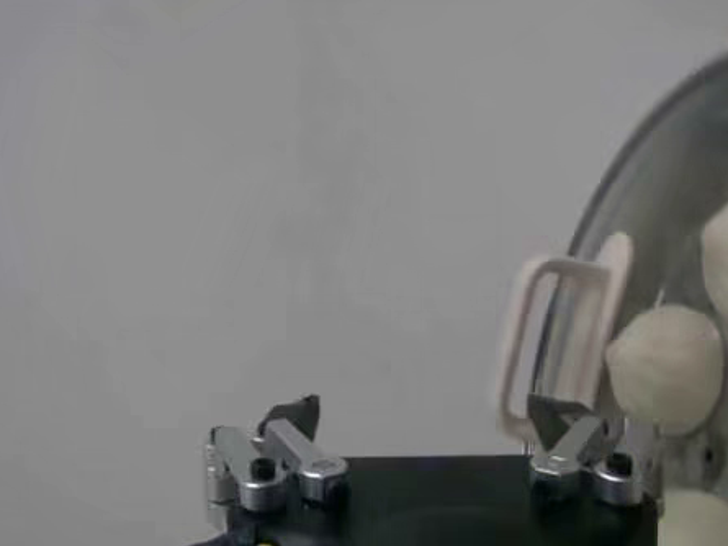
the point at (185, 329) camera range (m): 0.567
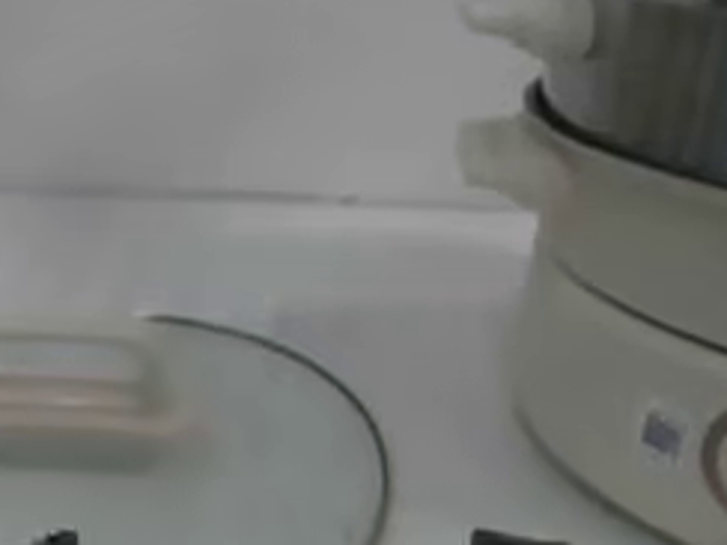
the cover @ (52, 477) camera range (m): 0.404
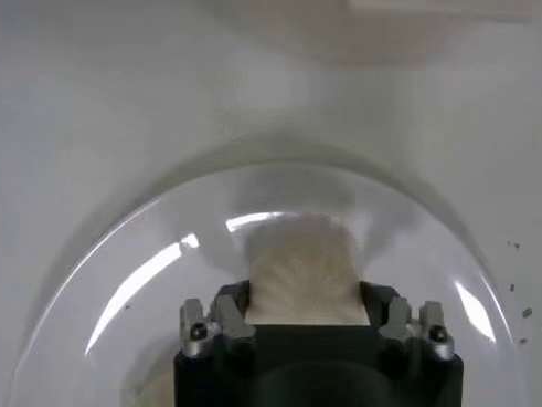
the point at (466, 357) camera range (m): 0.244
